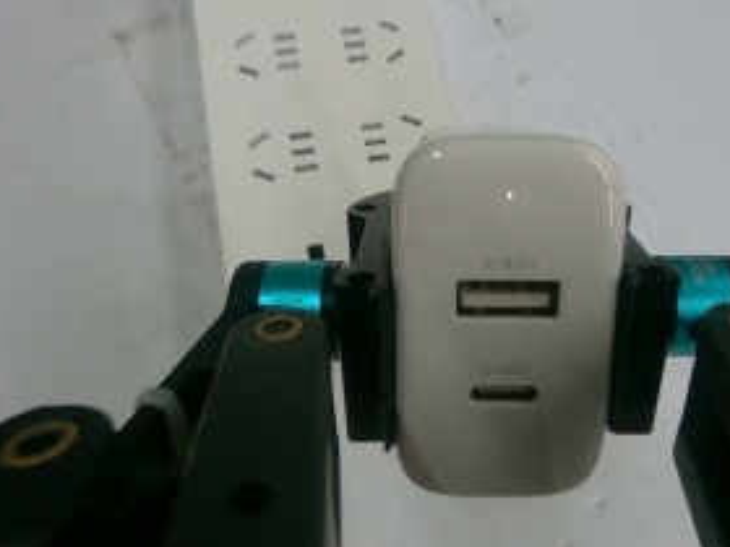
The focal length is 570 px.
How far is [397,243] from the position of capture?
0.089m

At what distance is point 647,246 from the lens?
0.222 meters

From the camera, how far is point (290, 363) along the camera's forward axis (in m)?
0.072

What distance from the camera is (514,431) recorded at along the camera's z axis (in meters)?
0.093

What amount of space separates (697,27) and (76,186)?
28.5 cm

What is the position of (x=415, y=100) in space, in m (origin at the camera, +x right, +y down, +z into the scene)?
(0.019, -0.064, 0.207)

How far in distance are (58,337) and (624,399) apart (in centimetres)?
19.0

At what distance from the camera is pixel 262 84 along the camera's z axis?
0.681 feet

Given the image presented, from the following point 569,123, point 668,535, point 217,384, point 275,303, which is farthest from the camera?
point 569,123

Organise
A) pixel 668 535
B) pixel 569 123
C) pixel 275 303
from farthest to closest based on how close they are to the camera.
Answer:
pixel 569 123
pixel 668 535
pixel 275 303

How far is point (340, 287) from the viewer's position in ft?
0.288

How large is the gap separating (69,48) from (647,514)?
0.945 ft

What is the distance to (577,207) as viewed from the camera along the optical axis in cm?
8.3

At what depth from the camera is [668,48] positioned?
253 mm

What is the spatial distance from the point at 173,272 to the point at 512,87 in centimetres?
16.0

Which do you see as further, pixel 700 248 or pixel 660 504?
pixel 700 248

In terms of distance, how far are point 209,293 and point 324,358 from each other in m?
0.150

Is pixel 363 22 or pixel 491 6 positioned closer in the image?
pixel 363 22

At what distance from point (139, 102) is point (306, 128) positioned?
0.080m

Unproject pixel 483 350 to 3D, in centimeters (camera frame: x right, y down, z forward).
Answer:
(1.9, 1.2, 9.0)

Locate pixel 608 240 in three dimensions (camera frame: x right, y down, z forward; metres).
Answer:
(0.038, -0.005, 0.084)

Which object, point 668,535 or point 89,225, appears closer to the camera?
point 668,535

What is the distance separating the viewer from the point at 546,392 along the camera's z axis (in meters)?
0.091
